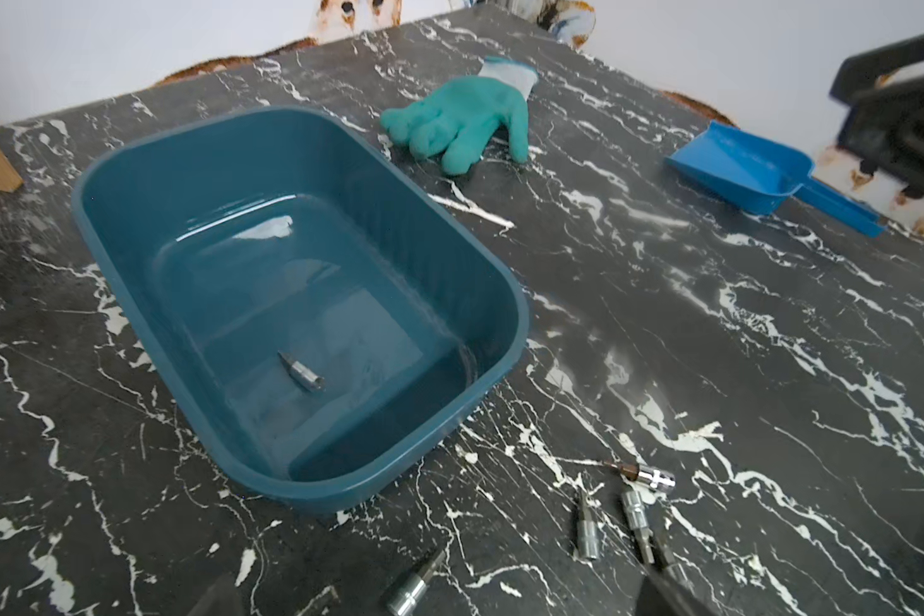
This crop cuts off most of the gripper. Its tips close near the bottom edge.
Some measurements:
[INFO] the green glove at (452, 124) separation from fingertips: 15.5 in
